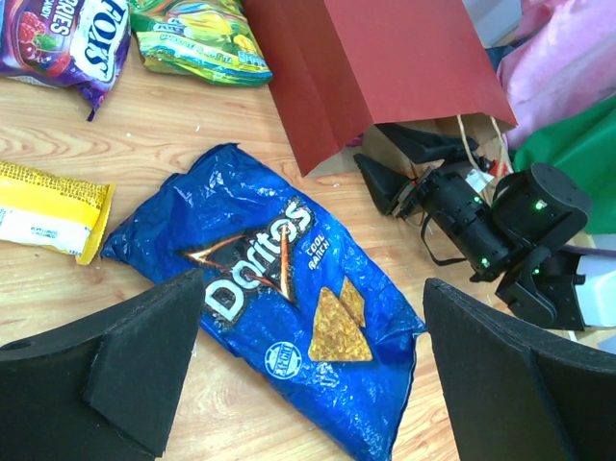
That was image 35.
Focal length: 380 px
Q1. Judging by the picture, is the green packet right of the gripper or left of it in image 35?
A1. Left

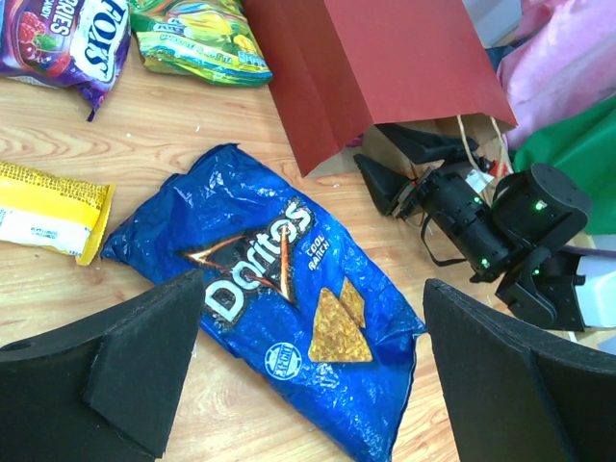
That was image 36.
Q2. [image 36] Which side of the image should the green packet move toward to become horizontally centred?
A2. Right

